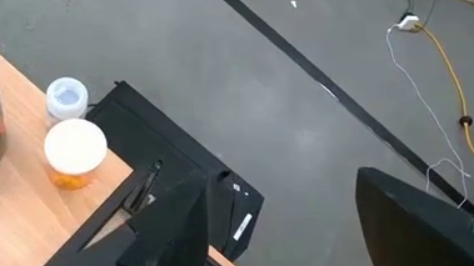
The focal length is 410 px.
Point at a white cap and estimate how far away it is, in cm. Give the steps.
Position in the image: (75, 144)
Endpoints: (44, 146), (106, 146)
Size in the image = 106 - 44 = 62 px
Real size ≈ 4.5 cm
Distance = focal length * real size / size in the image = 410 * 4.5 / 62 = 29.8 cm
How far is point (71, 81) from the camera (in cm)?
33.9
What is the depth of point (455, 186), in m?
2.125
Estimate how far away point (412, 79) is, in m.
2.318
